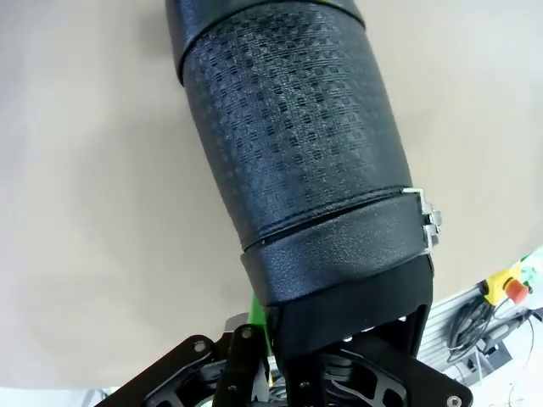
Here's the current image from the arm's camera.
Distance of the spot at [209, 236] from the lens? Answer in a sentence.
It's about 178 millimeters away.
Kindly provide the distance between the spot at [389, 378] and the spot at [207, 58]. Answer in a sentence.
I get 118 millimeters.
Check whether the distance from the camera to the spot at [144, 13] is below 80 millimeters.
No.
Compared with the spot at [389, 378], is the spot at [400, 181] farther from the camera?
Yes.
Need depth of the spot at [334, 69] from the camera. Tell me briefly.
Estimated at 94 millimeters.
What's the distance to the spot at [207, 58] from the camera position? Tell me briefly.
95 millimeters.
